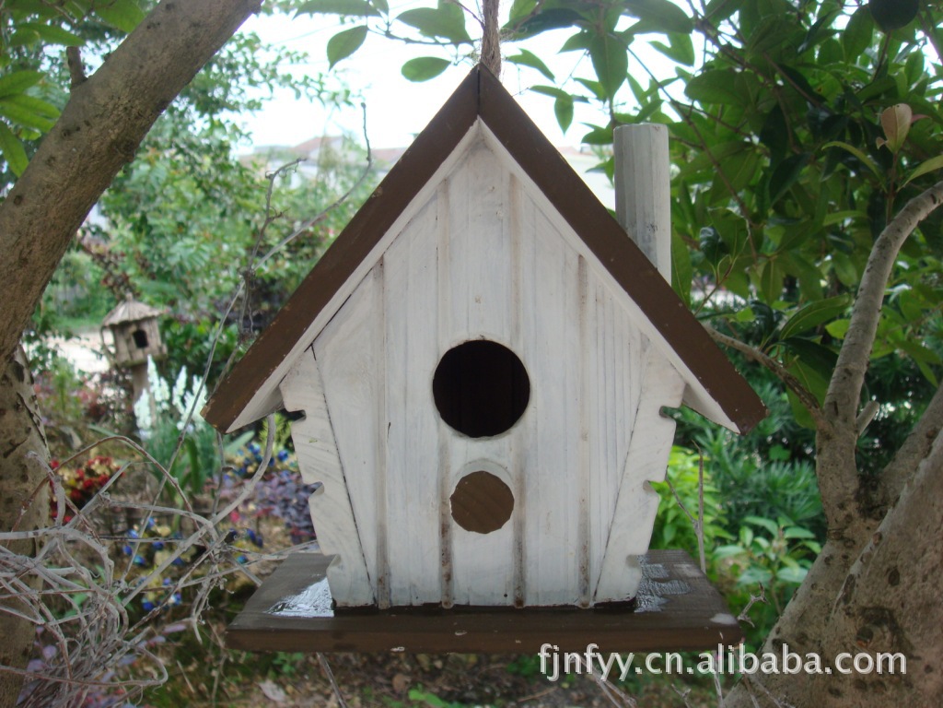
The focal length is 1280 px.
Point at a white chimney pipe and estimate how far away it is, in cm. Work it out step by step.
Position in the image: (645, 191)
Edges: (635, 126), (668, 281)
Apparent size = sqrt((668 - 635)^2 + (281 - 126)^2) = 158 px
Real size: about 6.1 cm
Depth = focal length * real size / apparent size = 1280 * 6.1 / 158 = 49.4 cm
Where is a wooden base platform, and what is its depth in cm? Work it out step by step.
Position in the image: (486, 630)
Edges: (227, 630), (732, 615)
Apparent size = sqrt((732 - 227)^2 + (630 - 615)^2) = 505 px
Real size: about 18.2 cm
Depth = focal length * real size / apparent size = 1280 * 18.2 / 505 = 46.1 cm
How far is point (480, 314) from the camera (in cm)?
46.5
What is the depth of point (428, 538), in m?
0.478
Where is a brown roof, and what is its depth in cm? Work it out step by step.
Position in the image: (564, 202)
Edges: (323, 254), (659, 274)
Apparent size = sqrt((659 - 323)^2 + (274 - 254)^2) = 337 px
Real size: about 11.5 cm
Depth = focal length * real size / apparent size = 1280 * 11.5 / 337 = 43.7 cm
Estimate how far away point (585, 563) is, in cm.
47.9
